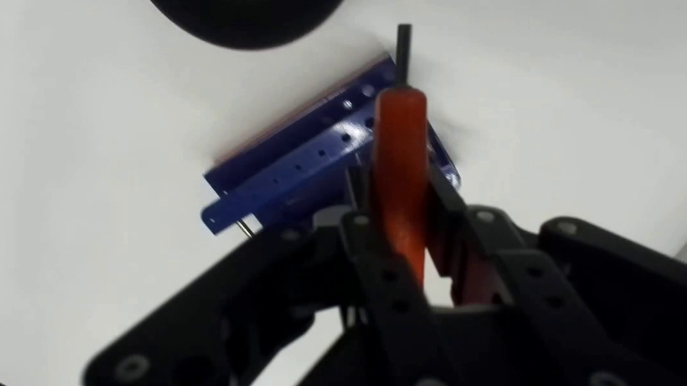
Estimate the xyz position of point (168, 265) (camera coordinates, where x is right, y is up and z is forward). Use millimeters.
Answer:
(-192, -79, 514)

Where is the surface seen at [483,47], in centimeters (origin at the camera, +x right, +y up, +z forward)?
(11.8, 12.3, 40.2)

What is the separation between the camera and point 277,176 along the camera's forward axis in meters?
0.39

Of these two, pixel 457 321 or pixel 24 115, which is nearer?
pixel 457 321

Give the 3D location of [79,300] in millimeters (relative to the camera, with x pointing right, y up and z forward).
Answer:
(-307, -126, 542)

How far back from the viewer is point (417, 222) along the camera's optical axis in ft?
0.50

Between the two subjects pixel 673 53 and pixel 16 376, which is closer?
pixel 673 53

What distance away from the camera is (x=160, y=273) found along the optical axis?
519 millimetres

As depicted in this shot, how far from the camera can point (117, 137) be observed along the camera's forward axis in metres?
0.46

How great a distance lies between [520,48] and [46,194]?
1.599ft

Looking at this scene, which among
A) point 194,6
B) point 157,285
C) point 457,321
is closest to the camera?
point 457,321

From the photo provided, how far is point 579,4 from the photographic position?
1.256 ft

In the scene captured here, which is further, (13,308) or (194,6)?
(13,308)

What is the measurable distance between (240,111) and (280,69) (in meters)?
0.06

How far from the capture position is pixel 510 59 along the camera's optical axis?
40.5 cm

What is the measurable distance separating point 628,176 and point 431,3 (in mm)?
237

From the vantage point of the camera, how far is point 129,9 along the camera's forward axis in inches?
15.95

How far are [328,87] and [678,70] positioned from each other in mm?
288

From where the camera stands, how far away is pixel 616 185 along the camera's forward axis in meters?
0.44

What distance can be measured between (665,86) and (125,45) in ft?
1.53

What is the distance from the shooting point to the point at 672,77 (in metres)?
0.40

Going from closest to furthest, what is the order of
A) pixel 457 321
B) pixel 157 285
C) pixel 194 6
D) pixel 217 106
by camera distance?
pixel 457 321 < pixel 194 6 < pixel 217 106 < pixel 157 285

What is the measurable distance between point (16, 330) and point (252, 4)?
494 mm
